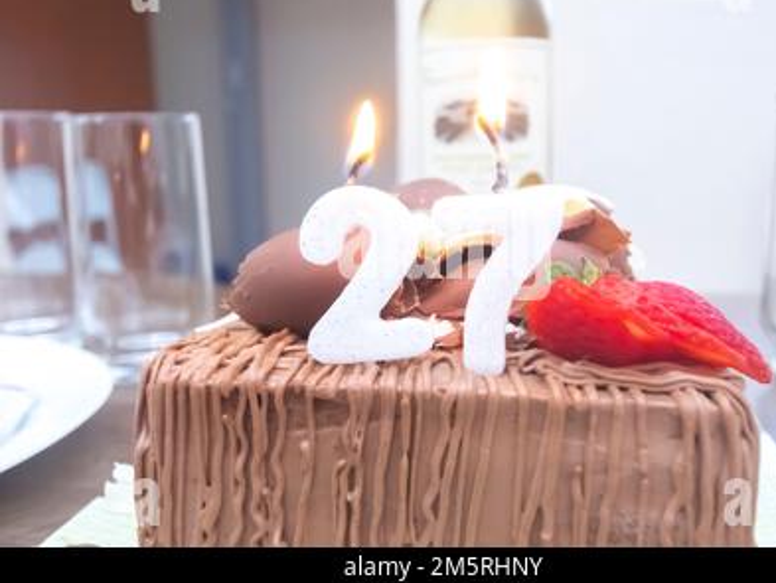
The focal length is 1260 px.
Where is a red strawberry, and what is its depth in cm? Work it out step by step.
Pixel: (638, 325)
Edge pixels: (528, 307), (755, 346)
Size in pixels = √((755 − 528)² + (346 − 307)²) = 230 px
Real size ≈ 5.7 cm
Distance = focal length × real size ÷ size in pixels = 1260 × 5.7 ÷ 230 = 31.2 cm
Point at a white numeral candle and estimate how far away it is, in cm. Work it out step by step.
Pixel: (368, 281)
Edge pixels: (354, 186), (372, 360)
Size in pixels = √((372 − 354)² + (360 − 186)²) = 175 px
Real size ≈ 4.4 cm
Distance = focal length × real size ÷ size in pixels = 1260 × 4.4 ÷ 175 = 31.7 cm
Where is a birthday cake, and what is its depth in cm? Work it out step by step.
Pixel: (455, 423)
Edge pixels: (141, 417), (769, 376)
Size in pixels = √((769 − 141)² + (417 − 376)²) = 629 px
Real size ≈ 15.5 cm
Distance = focal length × real size ÷ size in pixels = 1260 × 15.5 ÷ 629 = 31.0 cm
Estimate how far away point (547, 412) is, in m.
0.301
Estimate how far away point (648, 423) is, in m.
0.299
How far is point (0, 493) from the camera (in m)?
0.371
